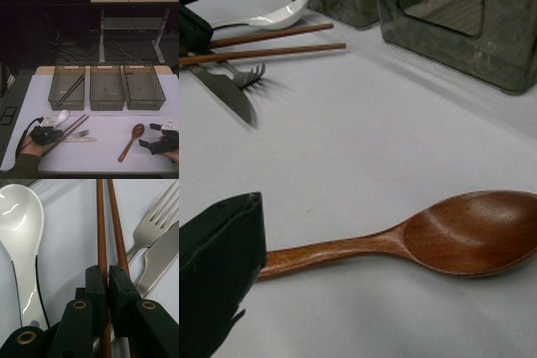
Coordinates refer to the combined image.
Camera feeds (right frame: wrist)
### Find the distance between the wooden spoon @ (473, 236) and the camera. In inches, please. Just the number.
5.4

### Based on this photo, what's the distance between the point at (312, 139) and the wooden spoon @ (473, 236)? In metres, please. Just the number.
0.129

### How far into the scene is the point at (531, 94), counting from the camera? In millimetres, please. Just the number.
206

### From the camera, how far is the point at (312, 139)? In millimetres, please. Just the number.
223

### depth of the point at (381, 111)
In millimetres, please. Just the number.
228

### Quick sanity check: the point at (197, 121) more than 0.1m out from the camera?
Yes

